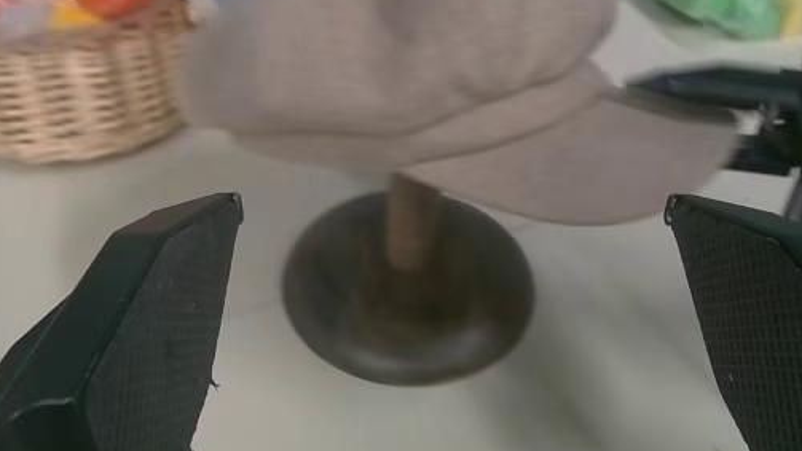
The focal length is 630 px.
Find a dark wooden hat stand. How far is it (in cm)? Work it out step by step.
Location: (405, 289)
Edges: (295, 242), (522, 336)
Apparent size = sqrt((522 - 295)**2 + (336 - 242)**2) = 246 px
Real size ~ 14.5 cm
Distance = focal length * real size / apparent size = 630 * 14.5 / 246 = 37.1 cm
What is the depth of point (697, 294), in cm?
9.7
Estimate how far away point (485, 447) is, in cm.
30.2
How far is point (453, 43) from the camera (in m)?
0.218
